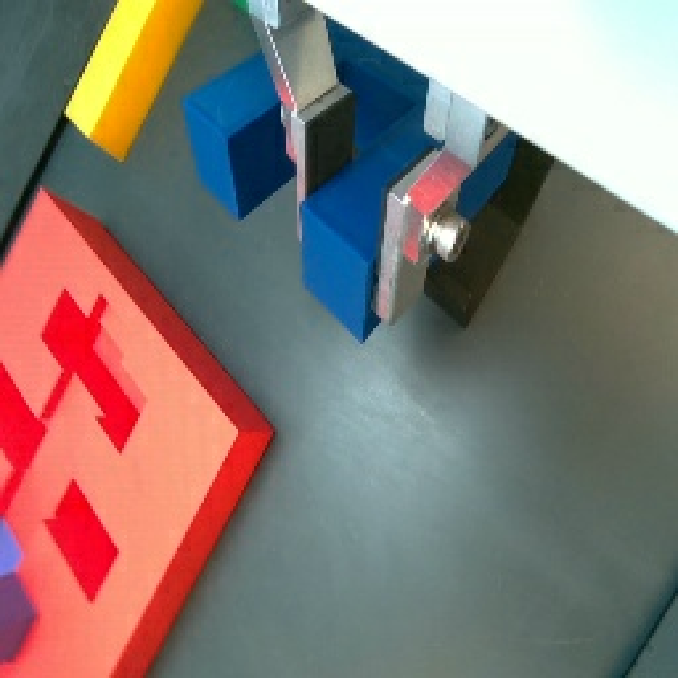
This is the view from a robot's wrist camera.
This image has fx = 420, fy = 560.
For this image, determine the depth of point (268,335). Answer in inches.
12.0 in
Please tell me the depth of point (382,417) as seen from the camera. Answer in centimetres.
27.3 cm
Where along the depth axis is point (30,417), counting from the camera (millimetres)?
348 mm
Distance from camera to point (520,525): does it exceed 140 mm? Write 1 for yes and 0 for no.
1
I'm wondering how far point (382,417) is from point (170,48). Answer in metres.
0.299 m
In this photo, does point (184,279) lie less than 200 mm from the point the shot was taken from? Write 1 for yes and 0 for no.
0
